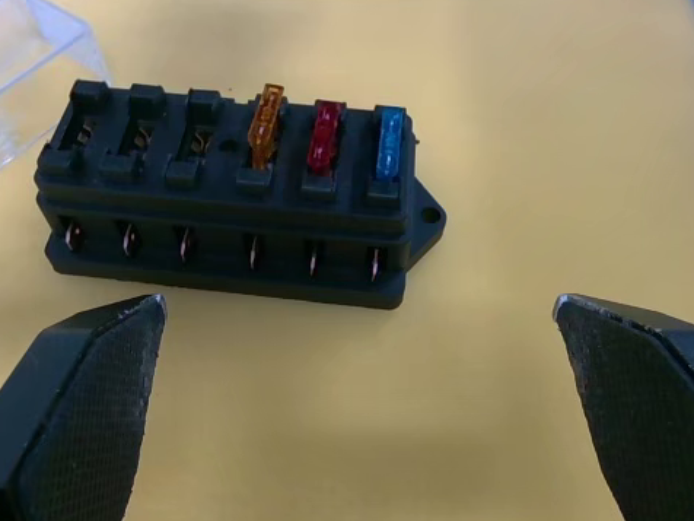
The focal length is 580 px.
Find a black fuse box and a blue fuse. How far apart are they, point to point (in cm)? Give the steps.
Black fuse box: pixel (152, 196), depth ≈ 13.4 cm
Blue fuse: pixel (391, 116), depth ≈ 13.9 cm
Gap in the image plane ≈ 6.0 cm
Depth gap = 13.9 - 13.4 = 0.5 cm
Straight-line distance = √(gap in the image plane² + depth gap²) = √(6.0² + 0.5²) = 6.0 cm
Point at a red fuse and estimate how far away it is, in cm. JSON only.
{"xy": [324, 146], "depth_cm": 13.4}
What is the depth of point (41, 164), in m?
0.135
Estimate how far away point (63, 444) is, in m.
0.063
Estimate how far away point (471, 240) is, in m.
0.154
